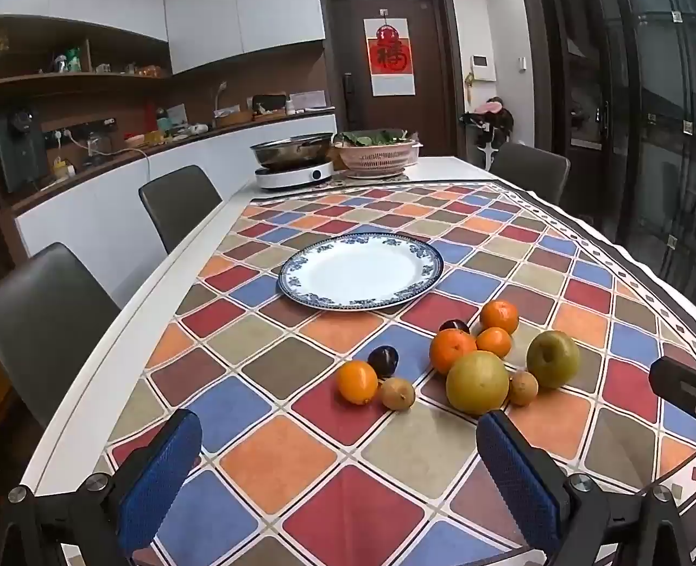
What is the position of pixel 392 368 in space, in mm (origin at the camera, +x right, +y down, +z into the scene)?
(39, 72, 277)

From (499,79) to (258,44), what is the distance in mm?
1704

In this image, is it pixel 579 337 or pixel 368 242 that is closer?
pixel 579 337

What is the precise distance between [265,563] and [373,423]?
0.438 feet

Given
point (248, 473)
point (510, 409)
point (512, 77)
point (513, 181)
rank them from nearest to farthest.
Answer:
point (248, 473) < point (510, 409) < point (513, 181) < point (512, 77)

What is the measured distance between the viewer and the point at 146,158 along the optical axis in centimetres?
127.6

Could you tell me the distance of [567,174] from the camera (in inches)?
29.04

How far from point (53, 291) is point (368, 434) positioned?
847mm

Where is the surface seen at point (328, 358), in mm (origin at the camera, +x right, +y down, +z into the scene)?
(-19, 72, 314)

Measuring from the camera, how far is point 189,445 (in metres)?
0.089

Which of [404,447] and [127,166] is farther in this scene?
[127,166]

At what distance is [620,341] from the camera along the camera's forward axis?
0.278 metres

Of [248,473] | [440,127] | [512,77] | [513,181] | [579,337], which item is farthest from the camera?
[440,127]

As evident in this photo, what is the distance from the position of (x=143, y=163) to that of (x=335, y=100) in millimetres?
1425

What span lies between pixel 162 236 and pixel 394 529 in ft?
3.127

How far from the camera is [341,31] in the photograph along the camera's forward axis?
2033mm

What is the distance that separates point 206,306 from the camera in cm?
42.6

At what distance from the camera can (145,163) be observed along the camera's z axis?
4.184 ft

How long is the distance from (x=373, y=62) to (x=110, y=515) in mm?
2766

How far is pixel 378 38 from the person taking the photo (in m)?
2.067

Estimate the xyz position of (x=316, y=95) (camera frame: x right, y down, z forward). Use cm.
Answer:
(-21.2, -132.5, 208.7)

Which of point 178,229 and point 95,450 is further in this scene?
point 178,229

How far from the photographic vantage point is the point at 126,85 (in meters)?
1.478
